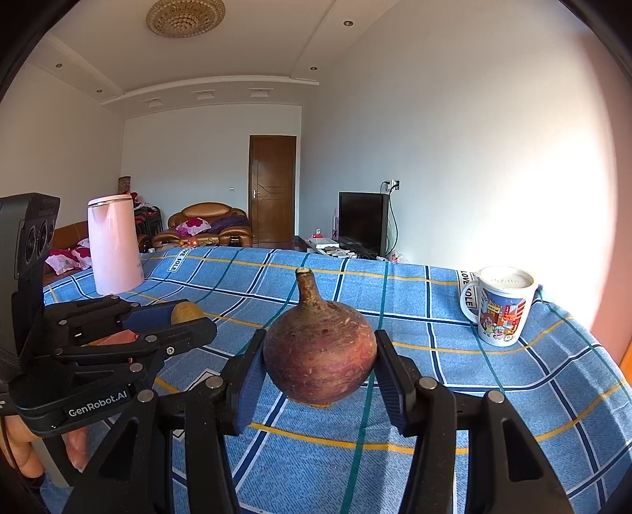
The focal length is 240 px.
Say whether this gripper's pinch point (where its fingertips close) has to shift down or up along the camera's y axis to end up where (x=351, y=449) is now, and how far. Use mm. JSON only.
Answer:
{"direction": "down", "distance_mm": 100}

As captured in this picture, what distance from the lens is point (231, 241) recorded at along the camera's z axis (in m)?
3.24

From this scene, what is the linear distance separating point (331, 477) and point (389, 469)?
0.04m

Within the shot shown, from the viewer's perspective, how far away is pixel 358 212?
186.7cm

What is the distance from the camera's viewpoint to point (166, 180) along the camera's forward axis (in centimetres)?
349.4

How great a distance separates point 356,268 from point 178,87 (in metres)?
4.12

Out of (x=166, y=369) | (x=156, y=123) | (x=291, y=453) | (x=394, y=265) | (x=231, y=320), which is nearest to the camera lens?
(x=291, y=453)

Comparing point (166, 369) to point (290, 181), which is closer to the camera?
point (166, 369)

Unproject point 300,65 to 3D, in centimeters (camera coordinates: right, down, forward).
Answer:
(-25.4, -278.9, 238.1)

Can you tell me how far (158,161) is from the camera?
3330mm

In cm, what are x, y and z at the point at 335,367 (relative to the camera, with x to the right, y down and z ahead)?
(0.6, 3.4, 8.4)

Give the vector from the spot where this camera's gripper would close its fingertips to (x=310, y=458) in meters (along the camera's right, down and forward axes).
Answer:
(-0.008, 0.103, 0.015)

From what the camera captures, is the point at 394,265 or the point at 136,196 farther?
the point at 136,196

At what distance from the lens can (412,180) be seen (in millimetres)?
1456

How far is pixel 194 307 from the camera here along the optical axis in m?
0.16

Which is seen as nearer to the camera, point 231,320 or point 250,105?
point 231,320

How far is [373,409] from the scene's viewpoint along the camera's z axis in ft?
0.62

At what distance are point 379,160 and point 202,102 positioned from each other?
3.60 m

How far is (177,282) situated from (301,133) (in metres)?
4.45

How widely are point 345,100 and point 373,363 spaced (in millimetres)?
2892

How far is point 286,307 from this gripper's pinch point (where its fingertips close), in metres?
0.27

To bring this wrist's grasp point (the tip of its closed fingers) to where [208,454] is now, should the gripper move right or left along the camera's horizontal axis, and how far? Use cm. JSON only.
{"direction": "left", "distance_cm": 2.8}

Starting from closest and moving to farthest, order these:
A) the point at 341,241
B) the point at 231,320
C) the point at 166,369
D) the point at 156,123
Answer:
the point at 166,369 → the point at 231,320 → the point at 341,241 → the point at 156,123

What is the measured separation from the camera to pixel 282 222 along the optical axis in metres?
4.52

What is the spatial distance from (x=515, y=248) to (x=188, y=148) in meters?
4.66

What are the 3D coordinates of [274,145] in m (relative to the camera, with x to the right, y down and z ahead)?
(-0.825, -2.356, 4.016)

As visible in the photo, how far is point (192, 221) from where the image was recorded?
325.8 cm
